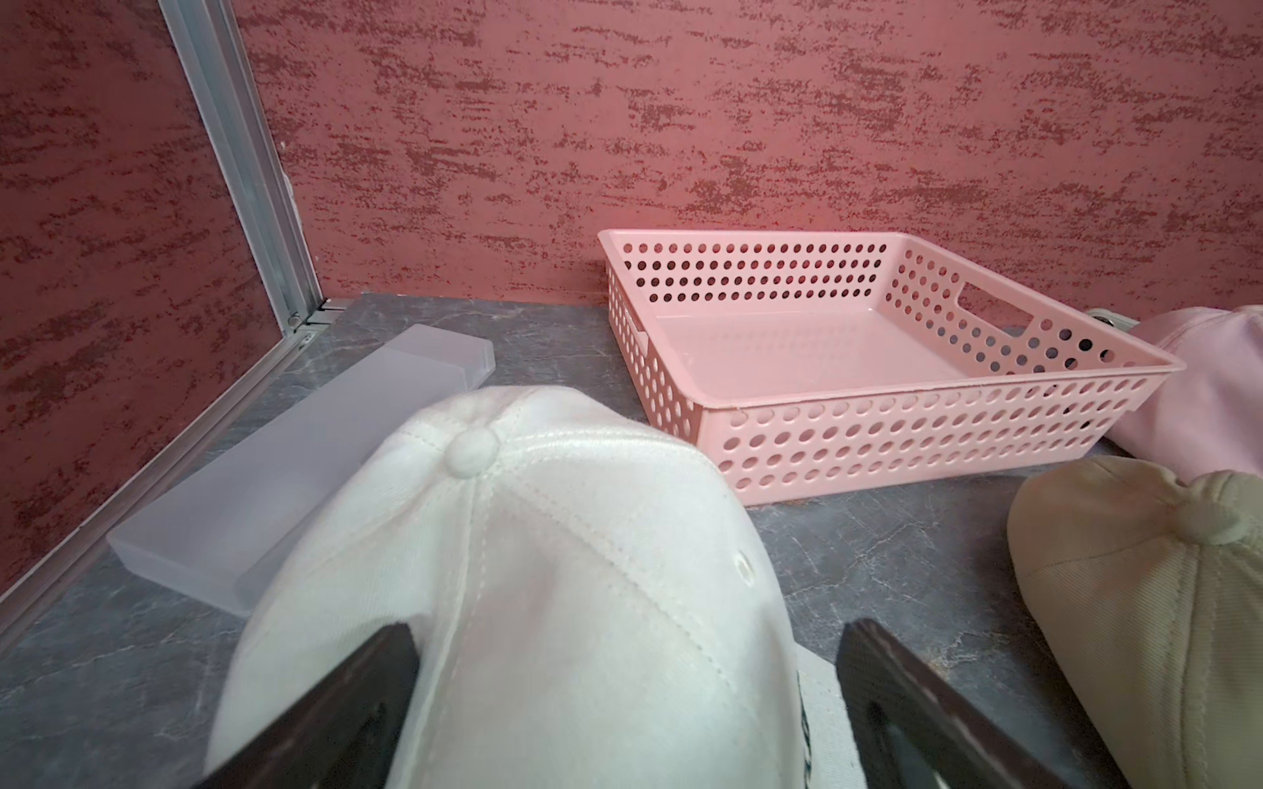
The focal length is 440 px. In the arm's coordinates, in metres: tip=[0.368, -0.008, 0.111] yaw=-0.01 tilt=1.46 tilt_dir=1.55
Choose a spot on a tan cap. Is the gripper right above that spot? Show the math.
Tan cap: pixel (1138, 554)
Going straight down, the gripper lands at: (627, 642)
Offset right in the image ≈ 0.198 m
Offset up in the image ≈ 0.058 m
Image right, in the arm's axes = (cos(yaw), sin(yaw)) = (cos(-0.01), sin(-0.01)) = (1.000, -0.010)
Image up, in the arm's axes = (-sin(yaw), cos(yaw)) = (0.010, 1.000)
Move = offset right × image right + offset up × image up = 0.198 × (1.000, -0.010) + 0.058 × (0.010, 1.000) = (0.199, 0.056) m
Goal = tip + move = (0.368, -0.008) + (0.199, 0.056) = (0.567, 0.048) m
Length of the move = √(0.199² + 0.056²) = 0.207 m
Lined up (within 0.02 m)? 0.207 ≥ 0.02, so no
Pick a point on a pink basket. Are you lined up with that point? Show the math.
Pink basket: pixel (844, 359)
Going straight down, the gripper lands at: (627, 642)
Offset right in the image ≈ 0.209 m
Offset up in the image ≈ 0.306 m
Image right, in the arm's axes = (cos(yaw), sin(yaw)) = (cos(-0.01), sin(-0.01)) = (1.000, -0.010)
Image up, in the arm's axes = (-sin(yaw), cos(yaw)) = (0.010, 1.000)
Move = offset right × image right + offset up × image up = 0.209 × (1.000, -0.010) + 0.306 × (0.010, 1.000) = (0.212, 0.304) m
Goal = tip + move = (0.368, -0.008) + (0.212, 0.304) = (0.580, 0.296) m
Length of the move = √(0.212² + 0.304²) = 0.371 m
Lined up (within 0.02 m)? 0.371 ≥ 0.02, so no
